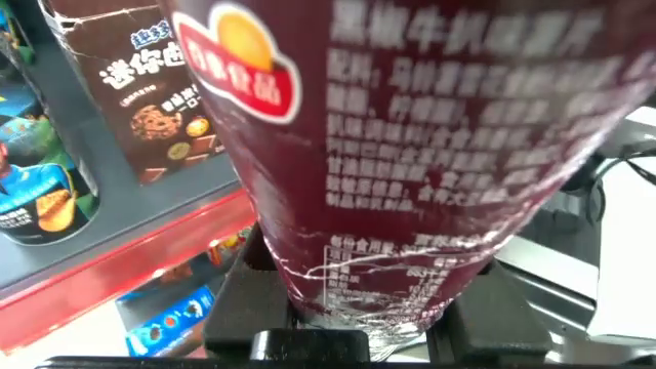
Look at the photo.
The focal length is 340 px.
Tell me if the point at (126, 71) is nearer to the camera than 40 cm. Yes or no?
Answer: yes
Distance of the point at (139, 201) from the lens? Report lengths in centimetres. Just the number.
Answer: 27.8
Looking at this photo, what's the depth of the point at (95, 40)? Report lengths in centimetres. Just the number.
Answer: 18.4
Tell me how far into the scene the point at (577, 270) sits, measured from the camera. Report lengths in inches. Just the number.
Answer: 16.2
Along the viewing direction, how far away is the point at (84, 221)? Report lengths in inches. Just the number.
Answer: 10.0
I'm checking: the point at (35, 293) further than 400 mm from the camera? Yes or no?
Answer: no
